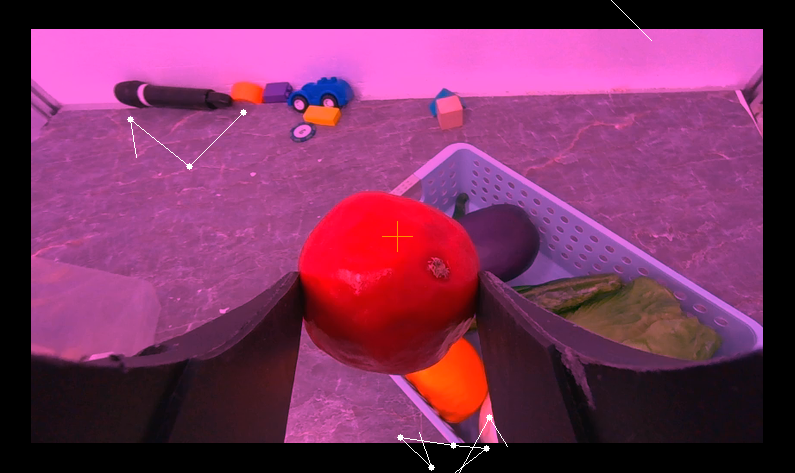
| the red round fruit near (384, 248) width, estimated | 0.063 m. |
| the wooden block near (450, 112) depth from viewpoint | 0.493 m. |
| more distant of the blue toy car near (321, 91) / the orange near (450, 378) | The blue toy car. |
